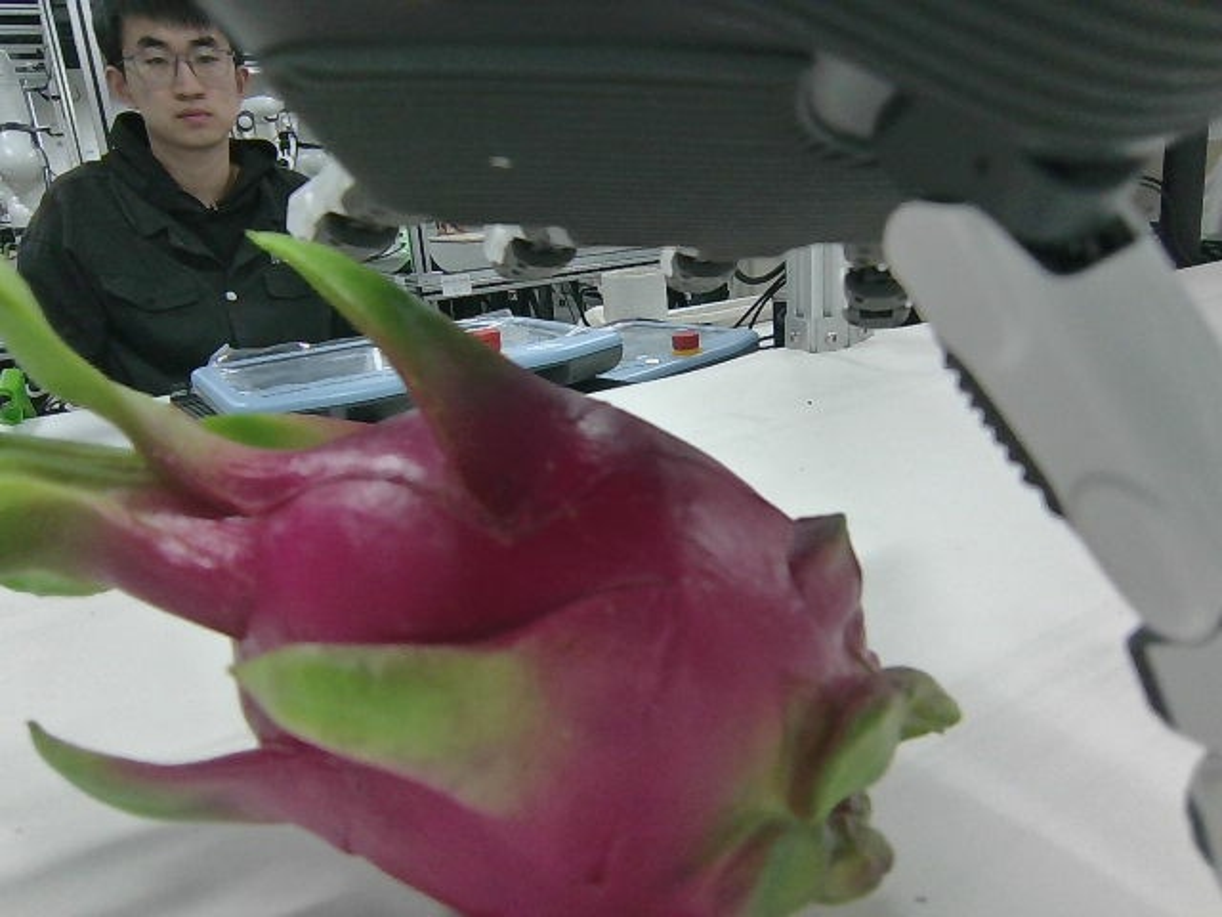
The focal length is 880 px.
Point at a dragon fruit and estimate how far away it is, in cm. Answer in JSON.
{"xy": [554, 677], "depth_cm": 13.0}
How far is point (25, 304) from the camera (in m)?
0.149
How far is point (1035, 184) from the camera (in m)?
0.071
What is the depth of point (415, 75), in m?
0.081
